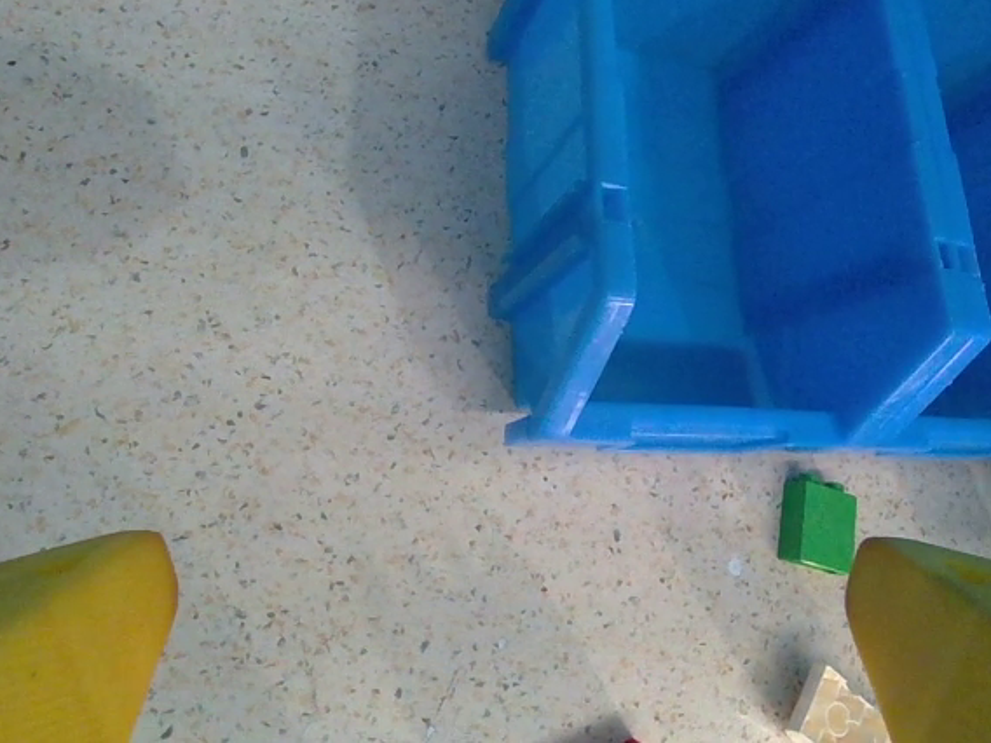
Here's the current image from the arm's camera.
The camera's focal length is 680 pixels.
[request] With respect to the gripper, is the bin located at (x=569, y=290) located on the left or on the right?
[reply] right
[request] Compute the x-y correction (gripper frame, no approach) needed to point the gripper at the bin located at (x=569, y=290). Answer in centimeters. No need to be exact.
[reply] right 2 cm, then down 2 cm
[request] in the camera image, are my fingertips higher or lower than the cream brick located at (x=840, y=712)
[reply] higher
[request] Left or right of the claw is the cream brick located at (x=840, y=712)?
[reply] right
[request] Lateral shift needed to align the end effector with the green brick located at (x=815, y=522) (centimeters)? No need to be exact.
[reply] right 15 cm
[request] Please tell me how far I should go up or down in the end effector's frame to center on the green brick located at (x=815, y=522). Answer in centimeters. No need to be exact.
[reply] down 16 cm
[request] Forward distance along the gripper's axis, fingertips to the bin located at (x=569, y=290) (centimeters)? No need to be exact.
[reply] 14 cm
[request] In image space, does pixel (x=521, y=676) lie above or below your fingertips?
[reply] below
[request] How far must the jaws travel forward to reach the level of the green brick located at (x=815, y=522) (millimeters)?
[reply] 179 mm
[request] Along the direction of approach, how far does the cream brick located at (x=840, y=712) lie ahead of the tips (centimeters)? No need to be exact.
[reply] 13 cm
